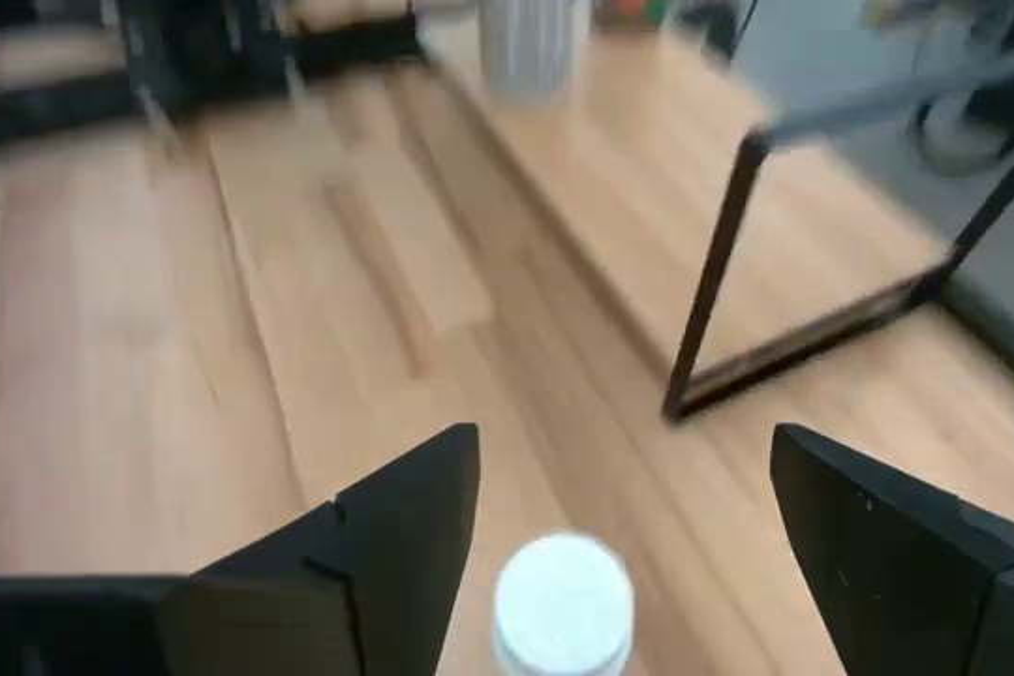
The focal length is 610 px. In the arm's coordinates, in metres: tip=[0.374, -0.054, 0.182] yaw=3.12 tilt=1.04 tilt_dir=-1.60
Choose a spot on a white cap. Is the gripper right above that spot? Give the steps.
White cap: pixel (566, 592)
Where the gripper would land: (606, 605)
Error right in the picture ≈ -0.013 m
Error up in the picture ≈ 0.004 m
Picture right, in the arm's axes = (cos(yaw), sin(yaw)) = (cos(3.12), sin(3.12)) = (-1.000, 0.022)
Picture up, in the arm's axes = (-sin(yaw), cos(yaw)) = (-0.022, -1.000)
Move = error right · picture right + error up · picture up = -0.013 · (-1.000, 0.022) + 0.004 · (-0.022, -1.000) = (0.013, -0.004) m
New position = tip + move = (0.374, -0.054) + (0.013, -0.004) = (0.387, -0.058) m
Distance to move = √(0.013² + (-0.004)²) = 0.014 m
Lined up (within 0.02 m)? 0.014 < 0.02, so yes
